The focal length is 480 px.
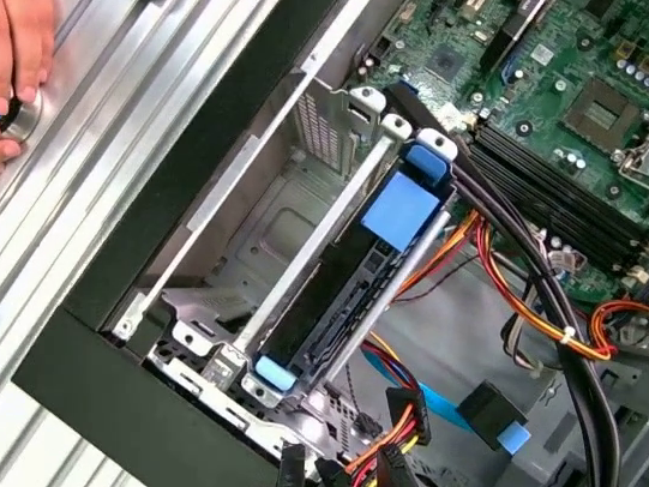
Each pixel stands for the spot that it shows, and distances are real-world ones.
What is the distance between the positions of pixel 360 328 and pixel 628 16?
0.311 metres

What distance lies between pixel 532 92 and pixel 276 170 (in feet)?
0.615

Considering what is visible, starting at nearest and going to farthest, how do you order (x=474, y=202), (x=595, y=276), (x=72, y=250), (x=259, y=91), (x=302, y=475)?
1. (x=302, y=475)
2. (x=259, y=91)
3. (x=474, y=202)
4. (x=595, y=276)
5. (x=72, y=250)

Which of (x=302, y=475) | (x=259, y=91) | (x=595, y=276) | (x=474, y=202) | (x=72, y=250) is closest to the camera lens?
(x=302, y=475)

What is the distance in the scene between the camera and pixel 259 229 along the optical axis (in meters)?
0.347

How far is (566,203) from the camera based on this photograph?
0.328 meters

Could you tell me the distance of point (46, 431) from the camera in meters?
0.348

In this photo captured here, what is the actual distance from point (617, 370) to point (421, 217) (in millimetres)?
191

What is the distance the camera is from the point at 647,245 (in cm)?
31.4

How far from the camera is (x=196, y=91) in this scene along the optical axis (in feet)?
1.195

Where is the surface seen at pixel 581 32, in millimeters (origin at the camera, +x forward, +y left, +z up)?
(341, -180, 148)

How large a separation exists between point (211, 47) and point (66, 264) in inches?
7.88

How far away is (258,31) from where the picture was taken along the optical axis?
183mm

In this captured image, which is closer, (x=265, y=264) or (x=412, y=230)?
(x=412, y=230)

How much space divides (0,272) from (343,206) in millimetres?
306

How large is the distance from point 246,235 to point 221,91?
174mm

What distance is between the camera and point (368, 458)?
6.71 inches

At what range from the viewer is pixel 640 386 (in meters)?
0.261

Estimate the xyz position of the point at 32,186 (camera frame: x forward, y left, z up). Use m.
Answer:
(0.362, 0.226, 0.044)

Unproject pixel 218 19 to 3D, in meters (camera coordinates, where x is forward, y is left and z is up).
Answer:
(0.368, 0.081, 0.171)

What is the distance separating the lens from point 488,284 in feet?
1.134

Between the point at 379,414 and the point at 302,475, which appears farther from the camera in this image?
the point at 379,414

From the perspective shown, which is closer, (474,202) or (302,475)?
(302,475)
